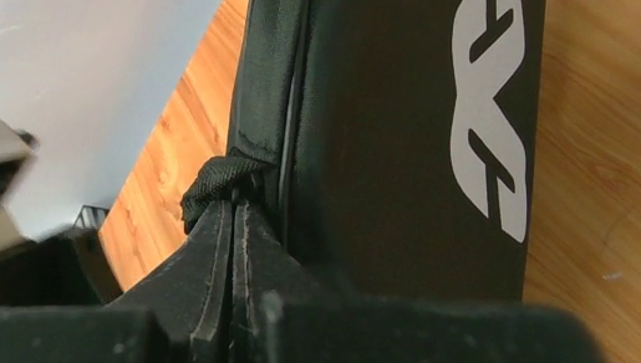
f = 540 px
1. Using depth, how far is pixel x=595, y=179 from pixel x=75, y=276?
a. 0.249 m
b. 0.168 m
a
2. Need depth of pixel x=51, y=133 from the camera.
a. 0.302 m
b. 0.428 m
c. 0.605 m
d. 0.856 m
c
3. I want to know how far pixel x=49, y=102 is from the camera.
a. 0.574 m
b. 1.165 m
a
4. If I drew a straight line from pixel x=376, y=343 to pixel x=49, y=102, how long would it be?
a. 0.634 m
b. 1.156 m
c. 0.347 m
a
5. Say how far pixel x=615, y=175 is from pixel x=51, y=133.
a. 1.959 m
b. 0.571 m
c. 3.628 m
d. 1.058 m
b
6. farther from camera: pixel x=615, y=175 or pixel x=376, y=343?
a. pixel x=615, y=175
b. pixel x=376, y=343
a
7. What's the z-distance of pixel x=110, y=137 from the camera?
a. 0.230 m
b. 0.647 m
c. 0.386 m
b
